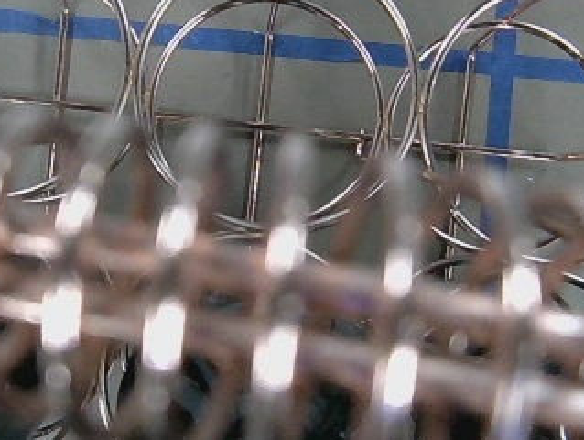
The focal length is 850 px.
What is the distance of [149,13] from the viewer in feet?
1.184

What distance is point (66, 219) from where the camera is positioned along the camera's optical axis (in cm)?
10.2

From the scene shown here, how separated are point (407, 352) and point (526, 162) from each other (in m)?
0.288

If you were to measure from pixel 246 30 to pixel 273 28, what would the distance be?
12mm

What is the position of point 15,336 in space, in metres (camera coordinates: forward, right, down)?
(0.103, -0.034, 0.014)

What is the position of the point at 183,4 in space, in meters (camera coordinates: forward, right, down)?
(0.362, -0.047, -0.093)

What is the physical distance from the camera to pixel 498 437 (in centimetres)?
10.5

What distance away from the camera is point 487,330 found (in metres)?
0.103

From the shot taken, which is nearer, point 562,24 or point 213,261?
point 213,261

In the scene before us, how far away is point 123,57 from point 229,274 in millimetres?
279

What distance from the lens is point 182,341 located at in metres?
0.101

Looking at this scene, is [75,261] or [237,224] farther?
[237,224]

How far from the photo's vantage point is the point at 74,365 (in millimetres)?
103

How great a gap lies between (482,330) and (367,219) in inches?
10.39

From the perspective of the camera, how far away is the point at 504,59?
37.0cm

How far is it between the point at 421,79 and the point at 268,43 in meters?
0.068

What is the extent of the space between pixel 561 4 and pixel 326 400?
0.886 ft

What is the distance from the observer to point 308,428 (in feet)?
0.498

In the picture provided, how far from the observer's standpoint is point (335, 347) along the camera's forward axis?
0.332 ft

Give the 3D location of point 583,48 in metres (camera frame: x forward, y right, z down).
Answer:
(0.373, 0.126, -0.074)

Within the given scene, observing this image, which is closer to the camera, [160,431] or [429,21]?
[160,431]
